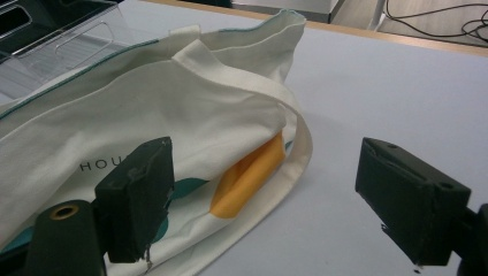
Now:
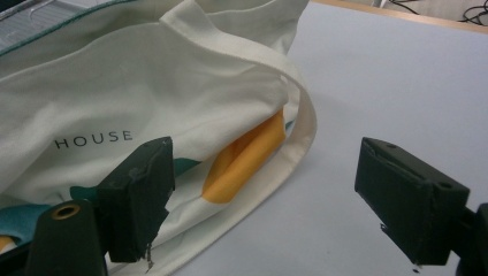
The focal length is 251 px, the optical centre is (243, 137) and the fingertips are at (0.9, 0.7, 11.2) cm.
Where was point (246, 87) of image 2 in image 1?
[248, 114]
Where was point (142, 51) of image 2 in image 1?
[157, 84]
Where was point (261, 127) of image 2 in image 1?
[263, 148]
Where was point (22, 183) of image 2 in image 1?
[52, 202]
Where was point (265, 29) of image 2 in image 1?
[264, 59]
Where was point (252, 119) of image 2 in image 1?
[254, 141]
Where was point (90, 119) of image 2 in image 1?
[111, 144]
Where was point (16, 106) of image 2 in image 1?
[52, 136]
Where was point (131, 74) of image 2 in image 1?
[146, 104]
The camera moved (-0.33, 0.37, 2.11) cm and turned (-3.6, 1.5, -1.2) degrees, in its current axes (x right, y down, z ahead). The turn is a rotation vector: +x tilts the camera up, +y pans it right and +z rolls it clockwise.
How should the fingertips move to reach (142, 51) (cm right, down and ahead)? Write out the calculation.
Match in image 1: (157, 84)
Lens distortion: small
Without the rotation = (157, 84) rotated by (3.6, -1.5, 1.2) degrees = (149, 65)
Parallax in y = 65 - 51 = 14 px
Pixels from centre = 65 - 137 = -72 px
Depth = (focal length * move down - pixels from centre * move ahead) / parallax = (251 * 0.37 - (-72) * 2.11) / 14 = (92.87 - (-151.92)) / 14 = 244.79 / 14 = 17.5 cm
Right of the camera = (x - centre x) * depth / focal length = (142 - 243) * 17.5 / 251 = -7.0 cm
Down from the camera = (y - centre y) * depth / focal length = (51 - 137) * 17.5 / 251 = -6.0 cm
Offset = (right, down, depth) - fingertips = (-7.0, -6.0, 17.5) - (0.9, 0.7, 11.2) = (-7.9, -6.7, 6.3) cm
Between the fingers? no
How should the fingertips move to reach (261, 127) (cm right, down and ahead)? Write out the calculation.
Match in image 1: (263, 148)
Lens distortion: small
Without the rotation = (263, 148) rotated by (3.6, -1.5, 1.2) degrees = (256, 133)
Parallax in y = 133 - 127 = 6 px, too small to triangulate
Depth ≈ 19.1 cm
Right of the camera = (x - centre x) * depth / focal length = (261 - 243) * 19.1 / 251 = 1.4 cm
Down from the camera = (y - centre y) * depth / focal length = (127 - 137) * 19.1 / 251 = -0.8 cm
Offset = (right, down, depth) - fingertips = (1.4, -0.8, 19.1) - (0.9, 0.7, 11.2) = (0.5, -1.5, 7.9) cm
Between the fingers? no
